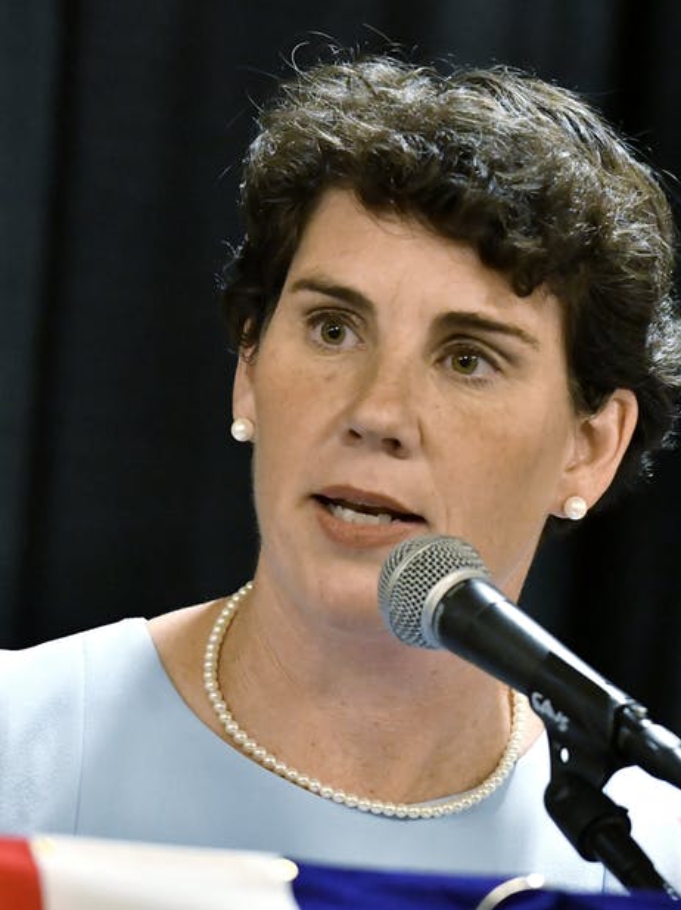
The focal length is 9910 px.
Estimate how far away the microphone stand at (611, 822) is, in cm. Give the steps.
Edge pixels: (546, 726), (635, 892)
Real size ≈ 8.0 cm
Size in the image = √((635 − 546)² + (892 − 726)²) = 188 px
Depth = focal length × real size / size in the image = 9910 × 8.0 / 188 = 421.7 cm
